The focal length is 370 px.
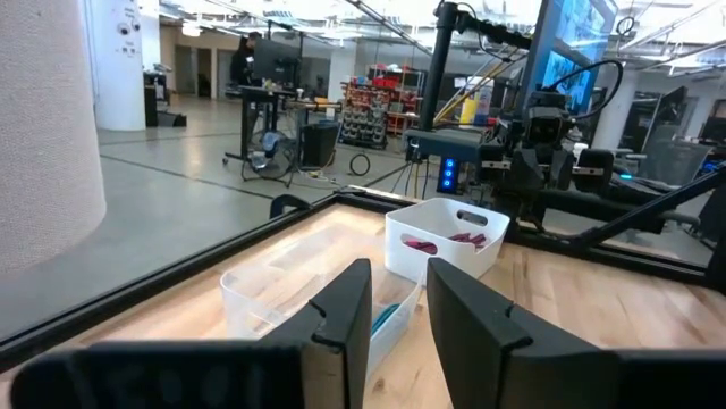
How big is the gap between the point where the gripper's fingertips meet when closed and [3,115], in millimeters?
147

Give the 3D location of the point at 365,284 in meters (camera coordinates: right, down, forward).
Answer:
(0.000, 0.018, 0.085)

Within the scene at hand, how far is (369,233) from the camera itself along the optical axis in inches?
21.51

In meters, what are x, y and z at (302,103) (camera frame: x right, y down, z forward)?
(-0.585, -0.953, 3.361)

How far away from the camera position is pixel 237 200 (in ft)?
8.576

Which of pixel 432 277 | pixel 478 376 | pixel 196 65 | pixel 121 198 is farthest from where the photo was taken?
pixel 196 65

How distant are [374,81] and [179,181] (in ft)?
7.870

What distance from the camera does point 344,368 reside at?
61 mm

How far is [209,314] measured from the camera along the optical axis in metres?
0.353

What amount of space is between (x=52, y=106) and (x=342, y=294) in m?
0.151

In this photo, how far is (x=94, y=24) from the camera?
3567 millimetres

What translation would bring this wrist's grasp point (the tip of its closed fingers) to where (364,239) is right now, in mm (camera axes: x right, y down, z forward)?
(-12, 25, 418)

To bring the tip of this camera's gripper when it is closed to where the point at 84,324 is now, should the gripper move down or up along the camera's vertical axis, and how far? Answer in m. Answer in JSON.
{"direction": "down", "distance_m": 0.084}

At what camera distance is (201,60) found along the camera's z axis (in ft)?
15.607

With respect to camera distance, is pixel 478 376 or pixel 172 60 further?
pixel 172 60

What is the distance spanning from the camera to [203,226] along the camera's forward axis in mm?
2167

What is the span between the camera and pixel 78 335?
1.035 feet

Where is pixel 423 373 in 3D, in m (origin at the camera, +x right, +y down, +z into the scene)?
(0.048, 0.137, 0.304)

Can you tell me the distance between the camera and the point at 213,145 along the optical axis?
154.43 inches

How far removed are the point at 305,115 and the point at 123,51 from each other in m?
2.057

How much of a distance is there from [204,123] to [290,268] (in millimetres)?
4515

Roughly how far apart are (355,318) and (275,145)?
11.285 feet

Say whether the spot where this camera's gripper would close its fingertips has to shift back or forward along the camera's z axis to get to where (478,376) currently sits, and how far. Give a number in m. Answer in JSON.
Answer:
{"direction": "back", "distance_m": 0.040}

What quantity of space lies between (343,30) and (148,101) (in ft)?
7.942

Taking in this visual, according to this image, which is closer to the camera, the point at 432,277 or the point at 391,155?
the point at 432,277

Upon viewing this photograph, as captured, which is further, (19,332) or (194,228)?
(194,228)

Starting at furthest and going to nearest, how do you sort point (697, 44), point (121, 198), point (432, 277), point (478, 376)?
point (697, 44)
point (121, 198)
point (432, 277)
point (478, 376)
